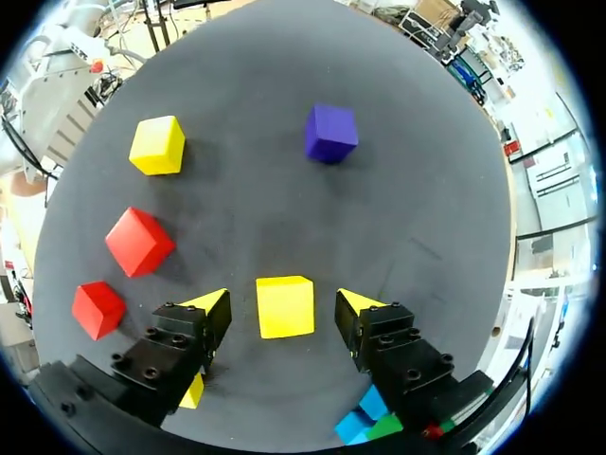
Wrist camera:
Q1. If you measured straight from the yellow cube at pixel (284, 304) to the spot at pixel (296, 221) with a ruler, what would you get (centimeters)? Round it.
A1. 6 cm

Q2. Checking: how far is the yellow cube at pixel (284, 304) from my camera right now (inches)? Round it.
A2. 4 in

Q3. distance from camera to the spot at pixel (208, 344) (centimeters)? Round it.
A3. 7 cm

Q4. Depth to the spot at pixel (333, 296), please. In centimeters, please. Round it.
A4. 13 cm

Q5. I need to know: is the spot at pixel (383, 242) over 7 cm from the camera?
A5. Yes

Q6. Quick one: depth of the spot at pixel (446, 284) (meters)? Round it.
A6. 0.15 m

